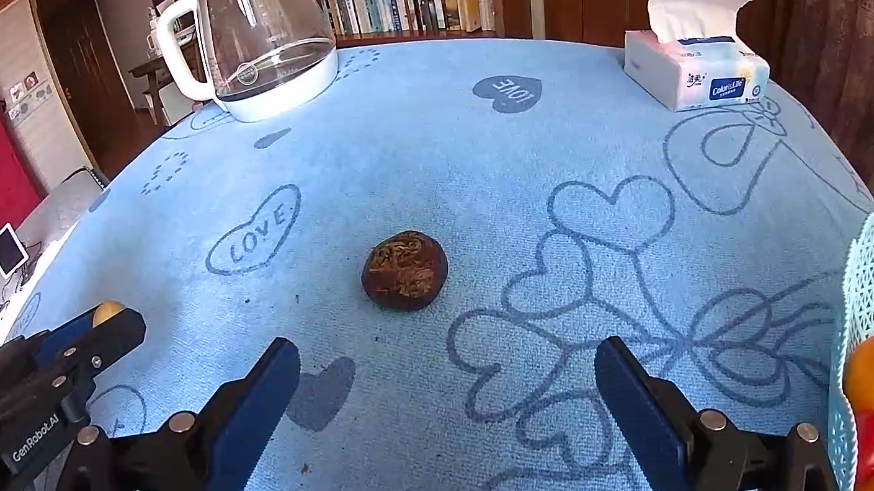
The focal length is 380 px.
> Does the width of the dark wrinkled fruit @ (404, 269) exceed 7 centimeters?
nope
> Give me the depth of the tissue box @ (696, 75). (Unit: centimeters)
24.4 centimeters
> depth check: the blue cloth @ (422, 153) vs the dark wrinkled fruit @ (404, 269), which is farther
the blue cloth
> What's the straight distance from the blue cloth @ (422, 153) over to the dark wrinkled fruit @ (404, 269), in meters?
0.119 meters
